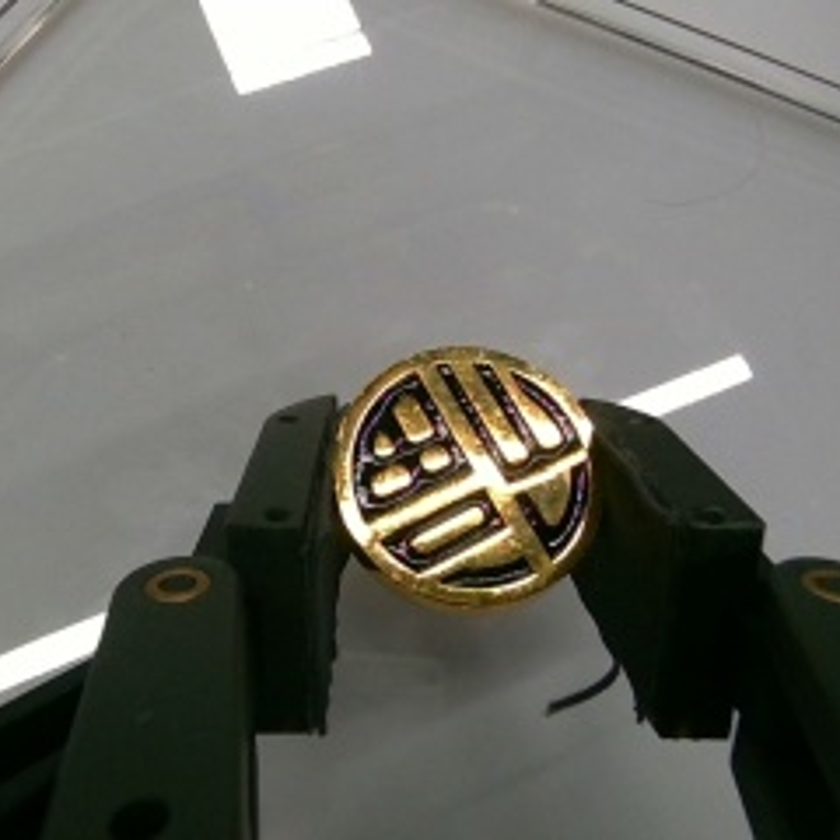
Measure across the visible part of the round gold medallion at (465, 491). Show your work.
Physical size ~ 3.2 cm
Opposite edges: (465, 348), (465, 603)
Apparent size = 603 - 348 = 255 px
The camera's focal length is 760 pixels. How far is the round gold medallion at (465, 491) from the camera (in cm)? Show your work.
Distance = focal length * physical size / apparent size = 760 * 3.2 / 255 = 9.5 cm
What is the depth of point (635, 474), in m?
0.082
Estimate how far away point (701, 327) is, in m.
0.145
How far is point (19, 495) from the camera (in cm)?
12.6
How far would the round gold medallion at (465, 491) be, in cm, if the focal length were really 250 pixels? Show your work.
Distance = focal length * physical size / apparent size = 250 * 3.2 / 255 = 3.1 cm
